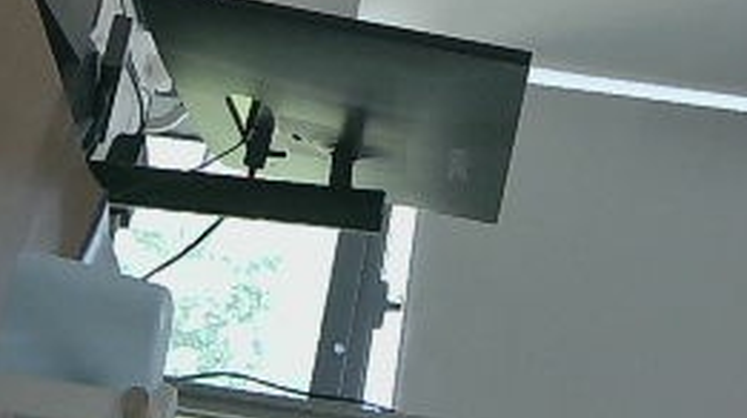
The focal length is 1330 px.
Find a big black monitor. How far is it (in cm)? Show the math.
Position in the image: (336, 107)
Edges: (174, 78), (514, 143)
Apparent size = √((514 - 174)² + (143 - 78)²) = 346 px
Actual size ≈ 31.1 cm
Distance from the camera = focal length · actual size / apparent size = 1330 · 31.1 / 346 = 119.5 cm
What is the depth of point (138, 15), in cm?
154.8
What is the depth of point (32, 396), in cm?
63.9
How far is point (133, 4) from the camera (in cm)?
152.4
